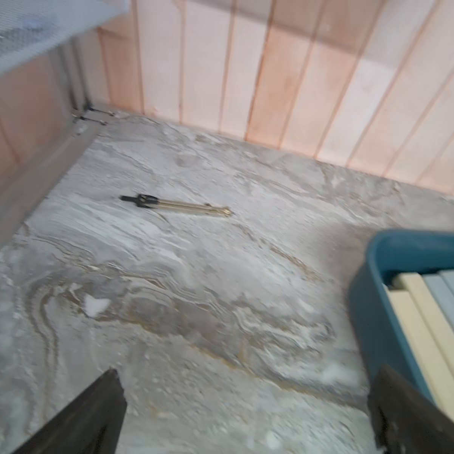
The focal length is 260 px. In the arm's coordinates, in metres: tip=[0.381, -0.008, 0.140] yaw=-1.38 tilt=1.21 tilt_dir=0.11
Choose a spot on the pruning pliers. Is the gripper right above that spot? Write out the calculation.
Pruning pliers: pixel (150, 201)
Going straight down, the gripper lands at: (214, 426)
Gap right in the picture ≈ -0.094 m
Gap up in the picture ≈ 0.200 m
Picture right, in the arm's axes = (cos(yaw), sin(yaw)) = (cos(-1.38), sin(-1.38)) = (0.190, -0.982)
Picture up, in the arm's axes = (-sin(yaw), cos(yaw)) = (0.982, 0.190)
Move = gap right × picture right + gap up × picture up = -0.094 × (0.190, -0.982) + 0.200 × (0.982, 0.190) = (0.179, 0.130) m
New position = tip + move = (0.381, -0.008) + (0.179, 0.130) = (0.560, 0.122) m
Length of the move = √(0.179² + 0.130²) = 0.221 m
Lined up (within 0.02 m)? 0.221 ≥ 0.02, so no
